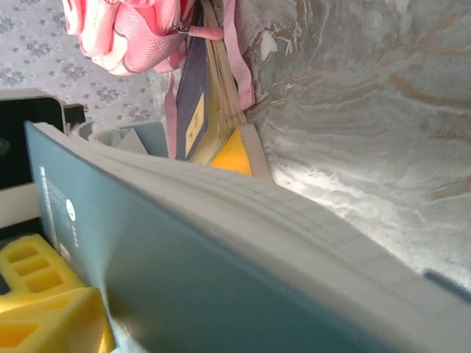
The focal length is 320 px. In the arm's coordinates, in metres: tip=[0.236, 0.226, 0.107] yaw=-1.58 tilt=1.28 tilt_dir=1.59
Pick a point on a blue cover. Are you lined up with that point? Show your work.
Blue cover: at (203, 309)
Where the gripper would land if lowered vertically: (454, 238)
Offset right in the image ≈ 0.024 m (measured parallel to the ground, though from here the point appears left of the landing spot)
Offset up in the image ≈ 0.026 m (measured parallel to the ground, though from here the point appears below the landing spot)
Image right, in the arm's axes = (cos(yaw), sin(yaw)) = (cos(-1.58), sin(-1.58)) = (-0.009, -1.000)
Image up, in the arm's axes = (-sin(yaw), cos(yaw)) = (1.000, -0.009)
Move = offset right * image right + offset up * image up = 0.024 * (-0.009, -1.000) + 0.026 * (1.000, -0.009) = (0.026, -0.024) m
Goal = tip + move = (0.236, 0.226) + (0.026, -0.024) = (0.262, 0.202) m
Length of the move = sqrt(0.026^2 + (-0.024)^2) = 0.035 m
Lined up (within 0.02 m)? 0.035 >= 0.02, so no
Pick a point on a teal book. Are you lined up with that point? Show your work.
Teal book: at (225, 274)
Where the gripper would land if lowered vertically: (454, 238)
Offset right in the image ≈ 0.028 m (measured parallel to the ground, though from here the point appears left of the landing spot)
Offset up in the image ≈ 0.037 m (measured parallel to the ground, though from here the point appears below the landing spot)
Image right, in the arm's axes = (cos(yaw), sin(yaw)) = (cos(-1.58), sin(-1.58)) = (-0.009, -1.000)
Image up, in the arm's axes = (-sin(yaw), cos(yaw)) = (1.000, -0.009)
Move = offset right * image right + offset up * image up = 0.028 * (-0.009, -1.000) + 0.037 * (1.000, -0.009) = (0.037, -0.028) m
Goal = tip + move = (0.236, 0.226) + (0.037, -0.028) = (0.273, 0.198) m
Length of the move = sqrt(0.037^2 + (-0.028)^2) = 0.046 m
Lined up (within 0.02 m)? 0.046 >= 0.02, so no
